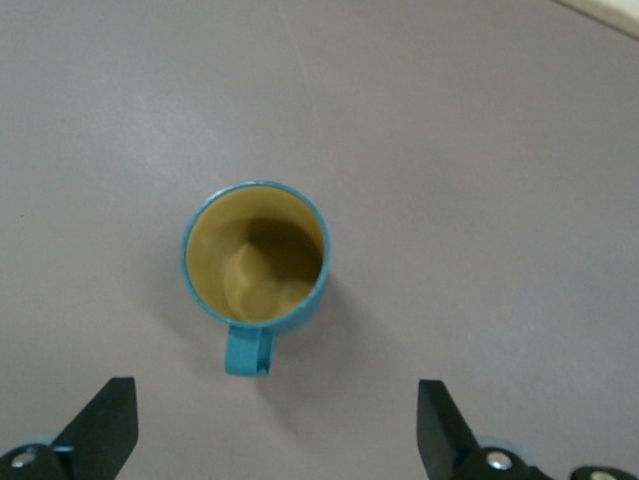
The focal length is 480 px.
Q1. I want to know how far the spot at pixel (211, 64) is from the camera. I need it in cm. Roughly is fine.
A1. Roughly 41 centimeters from the viewpoint.

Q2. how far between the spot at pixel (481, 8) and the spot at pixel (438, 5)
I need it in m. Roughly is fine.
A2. About 0.04 meters, straight-line.

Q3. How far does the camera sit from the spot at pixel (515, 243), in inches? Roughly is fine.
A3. Approximately 14 inches.

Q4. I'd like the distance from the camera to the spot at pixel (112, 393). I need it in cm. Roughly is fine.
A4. Roughly 14 centimeters.

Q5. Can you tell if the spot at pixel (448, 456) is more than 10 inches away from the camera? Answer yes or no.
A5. No.

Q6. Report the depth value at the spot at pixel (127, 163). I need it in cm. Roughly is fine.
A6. It's roughly 38 centimeters from the lens.

